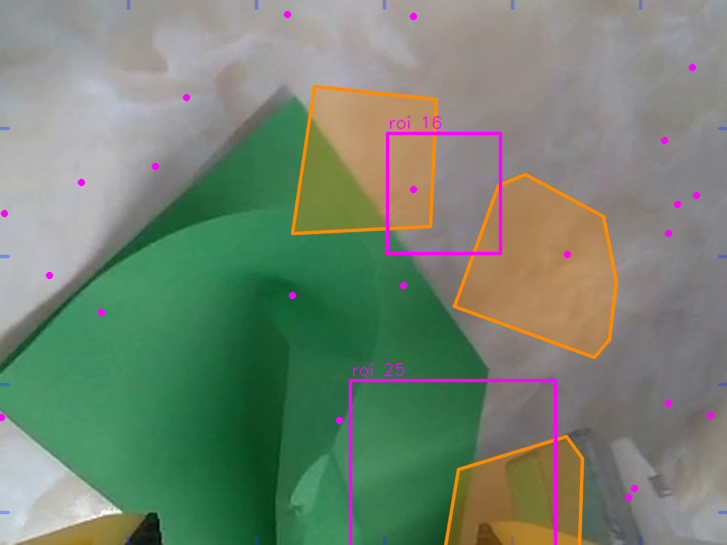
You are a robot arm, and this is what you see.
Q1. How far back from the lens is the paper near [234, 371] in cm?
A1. ~18.3 centimetres

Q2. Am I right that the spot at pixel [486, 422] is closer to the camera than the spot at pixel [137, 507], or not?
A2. nope

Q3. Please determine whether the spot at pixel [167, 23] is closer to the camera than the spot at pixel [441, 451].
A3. yep

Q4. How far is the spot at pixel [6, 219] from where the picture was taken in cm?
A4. ~15.2 centimetres

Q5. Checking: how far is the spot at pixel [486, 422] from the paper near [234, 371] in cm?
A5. ~9.4 centimetres

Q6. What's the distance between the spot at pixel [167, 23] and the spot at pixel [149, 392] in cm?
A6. ~8.4 centimetres

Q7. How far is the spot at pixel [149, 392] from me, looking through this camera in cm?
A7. ~17.2 centimetres

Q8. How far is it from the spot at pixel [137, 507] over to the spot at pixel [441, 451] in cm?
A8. ~9.2 centimetres

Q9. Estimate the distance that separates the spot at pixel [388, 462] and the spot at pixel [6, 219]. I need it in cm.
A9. ~12.1 centimetres

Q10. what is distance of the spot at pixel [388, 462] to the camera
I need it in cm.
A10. ~21.2 centimetres

